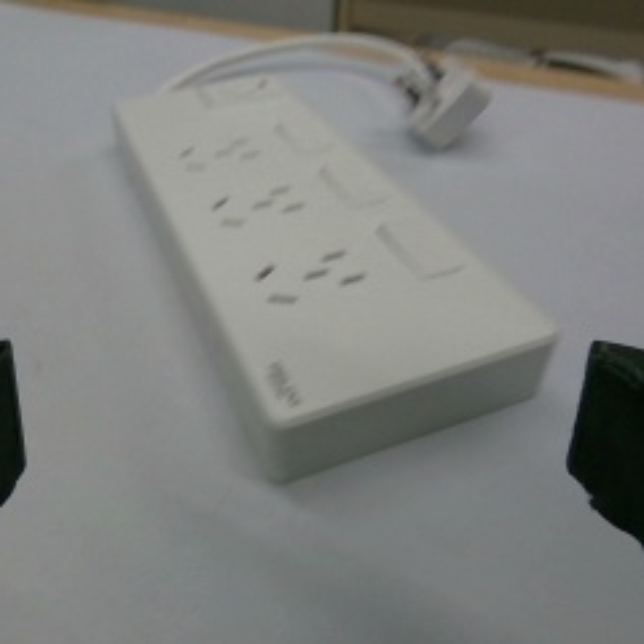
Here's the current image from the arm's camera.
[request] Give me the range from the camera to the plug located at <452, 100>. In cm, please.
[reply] 26.7 cm.
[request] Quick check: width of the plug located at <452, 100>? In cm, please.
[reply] 2.5 cm.
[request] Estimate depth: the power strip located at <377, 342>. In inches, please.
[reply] 6.2 in.
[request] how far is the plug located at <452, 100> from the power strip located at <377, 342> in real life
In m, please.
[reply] 0.165 m.
